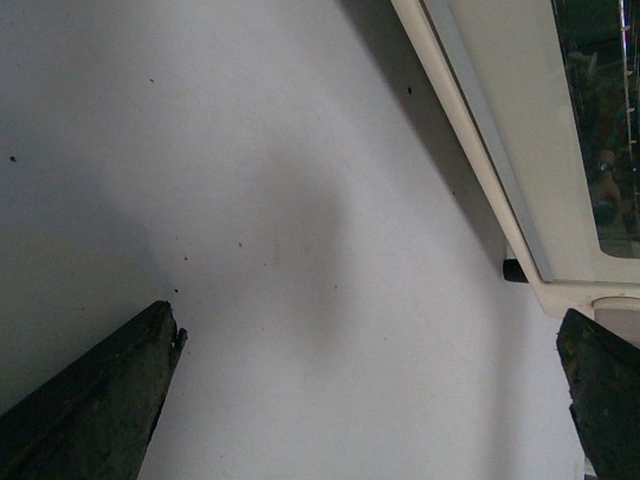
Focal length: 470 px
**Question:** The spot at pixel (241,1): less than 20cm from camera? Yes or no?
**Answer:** Yes

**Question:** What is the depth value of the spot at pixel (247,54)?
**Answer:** About 12.6cm

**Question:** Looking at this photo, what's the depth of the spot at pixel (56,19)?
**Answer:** About 8.4cm

